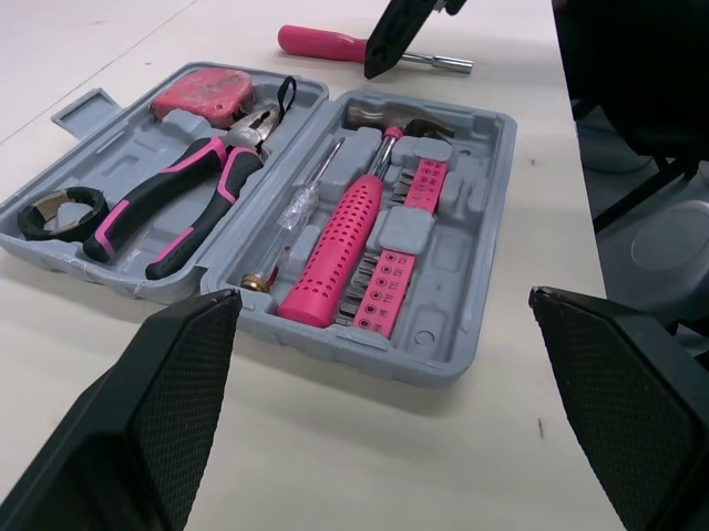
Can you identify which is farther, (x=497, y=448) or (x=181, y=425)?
(x=497, y=448)

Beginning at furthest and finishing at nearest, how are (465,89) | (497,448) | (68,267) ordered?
(465,89)
(68,267)
(497,448)

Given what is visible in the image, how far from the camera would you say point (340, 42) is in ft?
1.231

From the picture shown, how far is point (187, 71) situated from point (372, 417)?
28.8 cm

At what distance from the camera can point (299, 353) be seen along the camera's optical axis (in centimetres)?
18.5

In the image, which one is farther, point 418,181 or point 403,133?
point 403,133

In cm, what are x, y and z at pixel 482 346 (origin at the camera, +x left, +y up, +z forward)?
(-5.6, -3.6, 19.1)

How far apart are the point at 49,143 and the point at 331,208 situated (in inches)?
8.68

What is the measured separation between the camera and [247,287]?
0.633 ft

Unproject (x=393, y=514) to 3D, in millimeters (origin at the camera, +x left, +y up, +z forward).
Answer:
(-13, -85, 146)

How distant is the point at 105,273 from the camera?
0.190 meters

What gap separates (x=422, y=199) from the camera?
229mm

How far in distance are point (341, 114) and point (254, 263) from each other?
0.443ft

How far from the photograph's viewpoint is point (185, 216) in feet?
0.752

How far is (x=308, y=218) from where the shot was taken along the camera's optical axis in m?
0.228

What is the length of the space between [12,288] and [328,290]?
6.30 inches

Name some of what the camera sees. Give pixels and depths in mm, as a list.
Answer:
- tape roll (61,211): 230 mm

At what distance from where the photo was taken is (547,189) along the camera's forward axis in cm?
26.4
